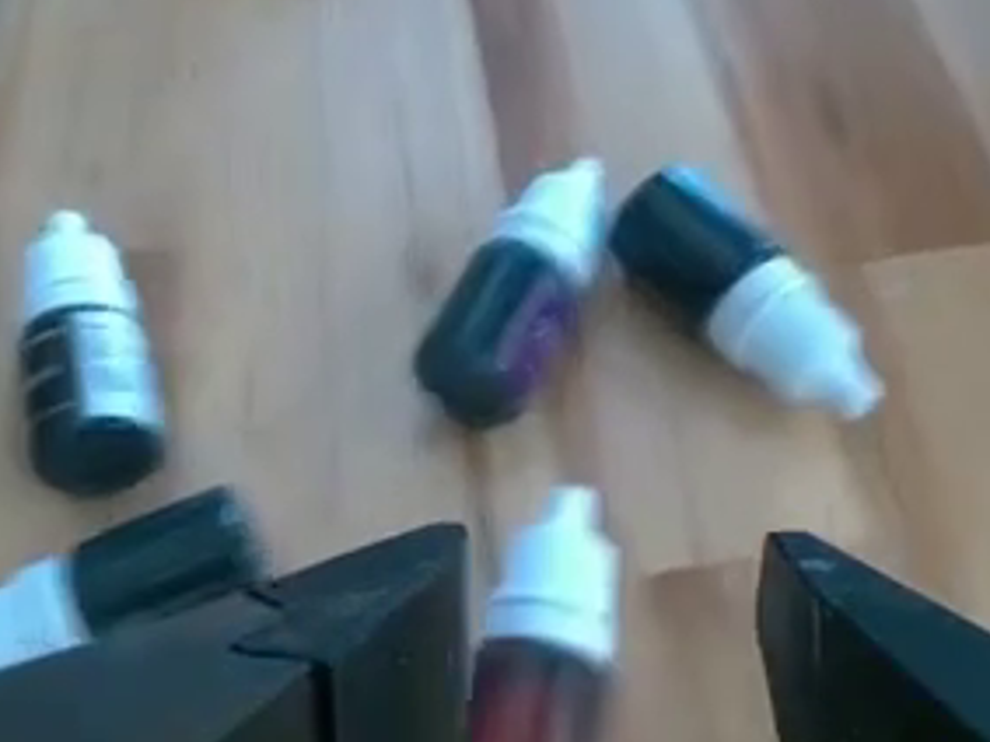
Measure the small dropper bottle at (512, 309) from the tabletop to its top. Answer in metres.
0.017

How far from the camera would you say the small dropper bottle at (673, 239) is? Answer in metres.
0.177

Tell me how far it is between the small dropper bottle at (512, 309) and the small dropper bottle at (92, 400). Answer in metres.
0.061

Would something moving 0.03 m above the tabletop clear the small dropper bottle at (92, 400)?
yes

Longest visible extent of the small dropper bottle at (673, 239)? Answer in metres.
0.050

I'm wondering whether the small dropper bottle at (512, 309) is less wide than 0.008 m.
no

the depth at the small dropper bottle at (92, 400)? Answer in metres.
0.161

